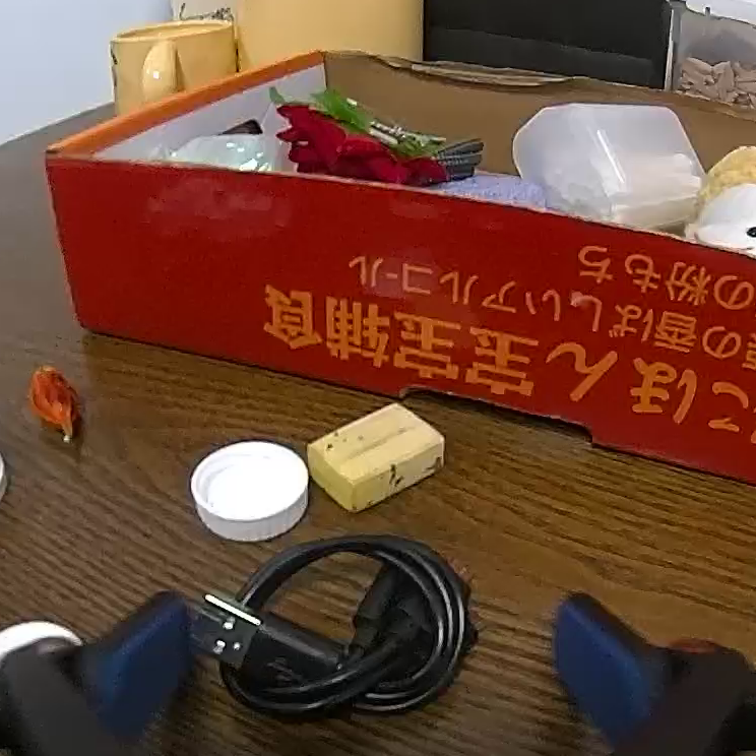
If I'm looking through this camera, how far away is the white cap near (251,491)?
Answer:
approx. 19.1 centimetres
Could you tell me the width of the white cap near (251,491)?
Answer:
approx. 3.1 centimetres
